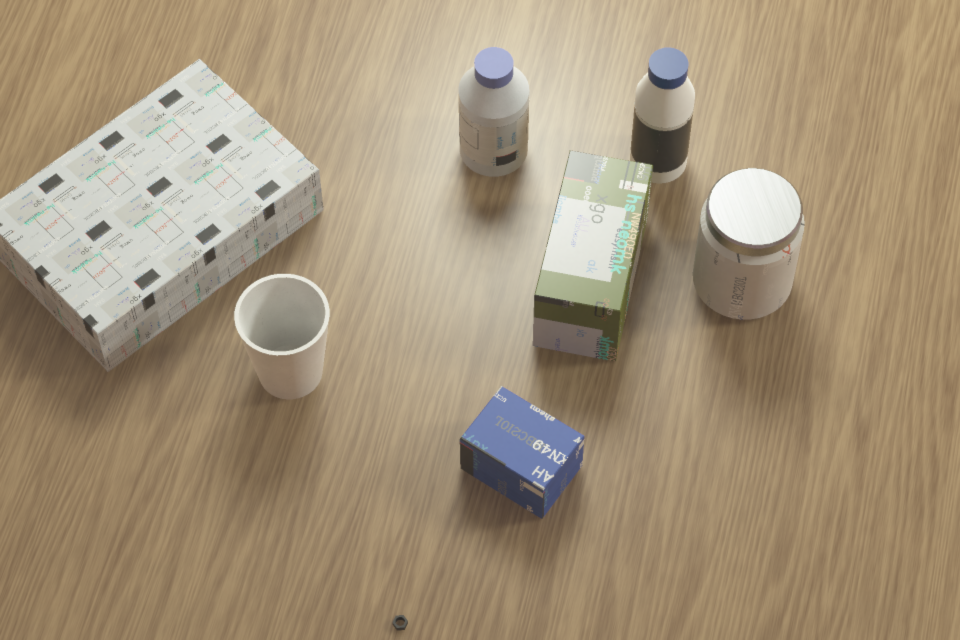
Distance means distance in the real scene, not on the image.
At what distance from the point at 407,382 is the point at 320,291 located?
0.109 m

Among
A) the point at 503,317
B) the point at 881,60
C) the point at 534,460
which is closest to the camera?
the point at 534,460

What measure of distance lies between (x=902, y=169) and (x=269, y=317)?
522 millimetres

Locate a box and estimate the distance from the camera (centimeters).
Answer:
(155, 213), 177.9 centimeters

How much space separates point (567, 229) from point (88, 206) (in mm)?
366

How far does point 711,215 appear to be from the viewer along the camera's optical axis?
5.644 ft

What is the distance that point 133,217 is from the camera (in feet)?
5.831

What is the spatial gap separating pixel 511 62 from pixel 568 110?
0.129 m

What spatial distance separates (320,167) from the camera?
1.870m

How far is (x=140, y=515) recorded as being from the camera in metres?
1.713

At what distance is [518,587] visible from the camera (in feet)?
5.520

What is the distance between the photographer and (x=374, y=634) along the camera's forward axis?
5.461 ft

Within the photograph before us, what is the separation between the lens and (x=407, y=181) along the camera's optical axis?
1.863 metres

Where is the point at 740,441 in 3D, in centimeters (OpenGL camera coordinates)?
(19.4, -9.1, -174.2)

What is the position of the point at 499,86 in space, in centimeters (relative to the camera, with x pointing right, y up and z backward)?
(1.5, 17.8, -178.3)

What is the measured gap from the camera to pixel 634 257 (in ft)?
5.784

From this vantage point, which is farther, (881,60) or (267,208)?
(881,60)
